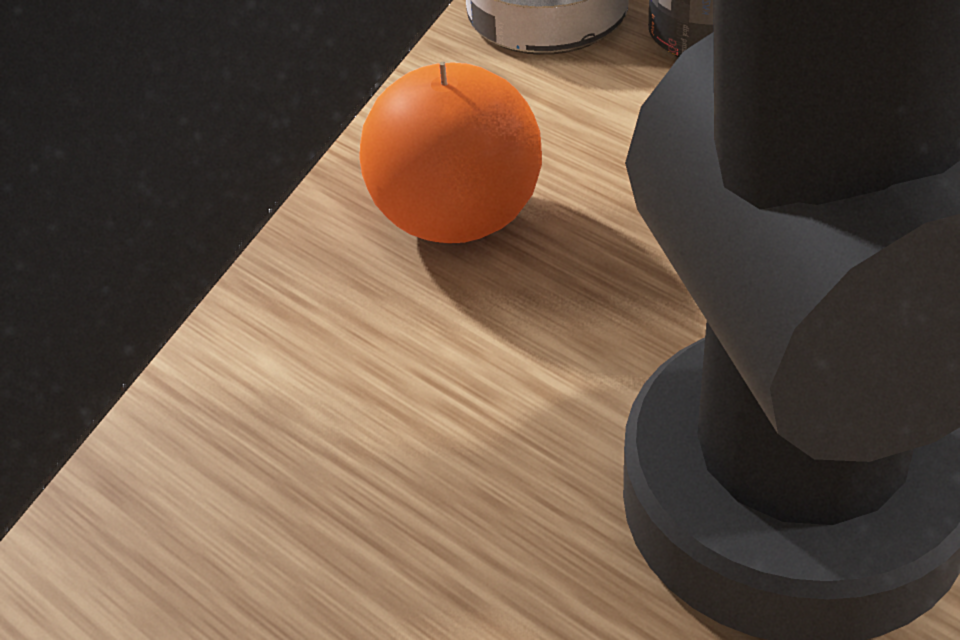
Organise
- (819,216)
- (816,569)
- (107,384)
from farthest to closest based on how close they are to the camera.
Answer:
(816,569) > (819,216) > (107,384)

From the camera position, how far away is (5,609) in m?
0.477

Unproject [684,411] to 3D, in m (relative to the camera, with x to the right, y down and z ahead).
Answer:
(0.071, 0.032, 0.476)

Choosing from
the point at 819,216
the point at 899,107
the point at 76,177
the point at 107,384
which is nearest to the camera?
the point at 76,177

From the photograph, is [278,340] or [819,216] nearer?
[819,216]

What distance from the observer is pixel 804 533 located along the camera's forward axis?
0.437 m

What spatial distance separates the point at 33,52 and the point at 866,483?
0.320 m

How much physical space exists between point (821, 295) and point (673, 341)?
213 millimetres

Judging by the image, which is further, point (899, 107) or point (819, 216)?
point (819, 216)

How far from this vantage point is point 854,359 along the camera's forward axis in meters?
0.356

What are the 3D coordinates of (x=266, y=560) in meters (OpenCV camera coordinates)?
(-0.076, 0.086, 0.485)

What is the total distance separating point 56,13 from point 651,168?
252mm

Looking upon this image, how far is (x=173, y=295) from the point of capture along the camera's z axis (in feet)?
0.666

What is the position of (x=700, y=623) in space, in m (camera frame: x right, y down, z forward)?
(0.074, 0.102, 0.456)

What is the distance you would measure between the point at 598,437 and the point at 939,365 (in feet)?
0.556

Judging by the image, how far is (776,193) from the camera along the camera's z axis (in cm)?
35.2

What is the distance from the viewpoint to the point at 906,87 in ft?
1.040

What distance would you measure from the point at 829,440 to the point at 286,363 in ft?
0.815

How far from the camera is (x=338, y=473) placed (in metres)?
0.511

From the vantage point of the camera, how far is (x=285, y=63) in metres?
0.191

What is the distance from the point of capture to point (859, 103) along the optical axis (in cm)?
32.1

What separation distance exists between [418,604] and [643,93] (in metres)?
0.306
